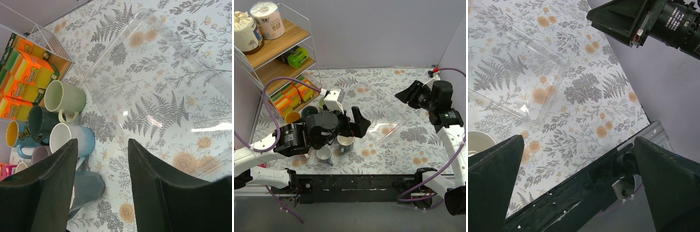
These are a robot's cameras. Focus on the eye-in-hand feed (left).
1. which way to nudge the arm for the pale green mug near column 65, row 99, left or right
left
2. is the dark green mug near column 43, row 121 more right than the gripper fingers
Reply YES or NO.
NO
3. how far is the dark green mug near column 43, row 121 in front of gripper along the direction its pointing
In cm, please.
25.7cm
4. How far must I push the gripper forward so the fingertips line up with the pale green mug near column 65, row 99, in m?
0.277m
